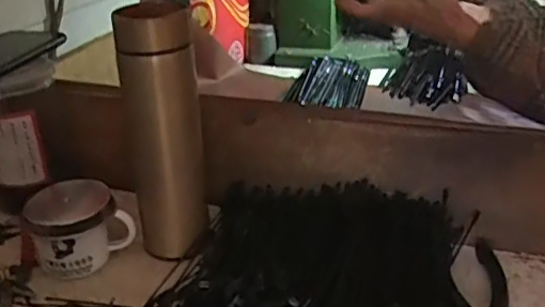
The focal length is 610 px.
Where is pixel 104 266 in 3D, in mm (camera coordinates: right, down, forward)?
(-154, 103, 552)

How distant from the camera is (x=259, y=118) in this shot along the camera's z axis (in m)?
0.575

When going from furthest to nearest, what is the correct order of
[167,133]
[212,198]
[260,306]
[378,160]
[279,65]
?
1. [279,65]
2. [212,198]
3. [378,160]
4. [167,133]
5. [260,306]

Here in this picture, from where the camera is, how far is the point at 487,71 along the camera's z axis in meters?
0.686

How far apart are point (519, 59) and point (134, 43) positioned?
417 millimetres

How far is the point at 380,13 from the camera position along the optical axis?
84.7cm

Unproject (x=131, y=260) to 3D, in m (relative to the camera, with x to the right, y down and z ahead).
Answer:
(-0.129, 0.098, 0.556)

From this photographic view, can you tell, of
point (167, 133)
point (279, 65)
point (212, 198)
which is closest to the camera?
point (167, 133)

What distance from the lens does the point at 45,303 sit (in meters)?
0.506

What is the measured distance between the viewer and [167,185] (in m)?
0.530

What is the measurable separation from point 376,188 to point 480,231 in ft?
0.330

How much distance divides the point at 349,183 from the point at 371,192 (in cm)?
2.1

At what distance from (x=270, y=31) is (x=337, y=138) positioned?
1.708ft

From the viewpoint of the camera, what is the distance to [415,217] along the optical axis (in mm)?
557

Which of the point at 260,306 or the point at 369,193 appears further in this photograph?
the point at 369,193

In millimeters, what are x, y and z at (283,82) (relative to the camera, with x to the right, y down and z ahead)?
(18, -115, 983)

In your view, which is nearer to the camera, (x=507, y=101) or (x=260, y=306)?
(x=260, y=306)

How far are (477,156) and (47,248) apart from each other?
0.379 m

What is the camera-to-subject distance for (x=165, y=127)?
1.658 ft

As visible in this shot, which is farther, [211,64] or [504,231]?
[211,64]

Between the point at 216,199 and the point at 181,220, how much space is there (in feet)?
0.278

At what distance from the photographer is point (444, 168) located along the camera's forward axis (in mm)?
544

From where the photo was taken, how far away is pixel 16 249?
0.563 m
